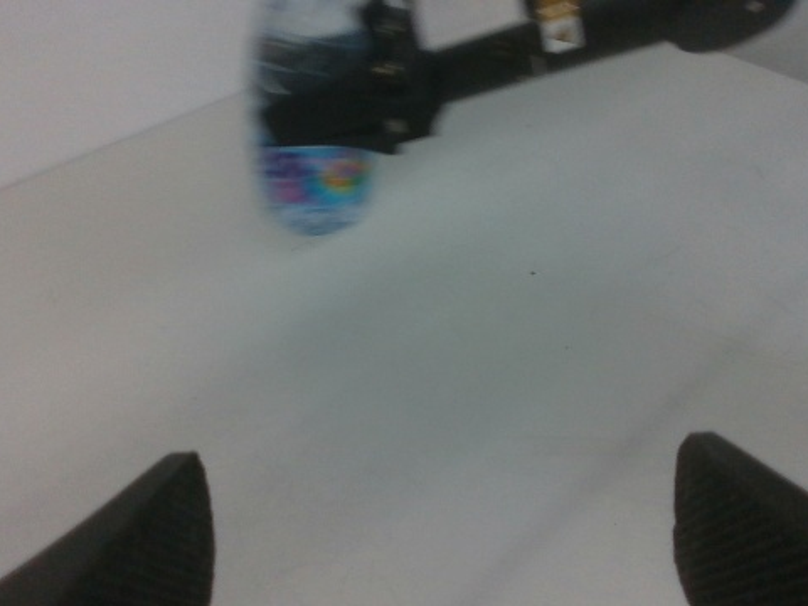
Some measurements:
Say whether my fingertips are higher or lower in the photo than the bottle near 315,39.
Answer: Lower
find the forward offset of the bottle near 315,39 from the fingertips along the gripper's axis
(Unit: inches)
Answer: About 11 in
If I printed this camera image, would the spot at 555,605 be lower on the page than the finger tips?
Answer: Yes
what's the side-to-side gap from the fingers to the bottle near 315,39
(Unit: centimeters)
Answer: Left 5 cm
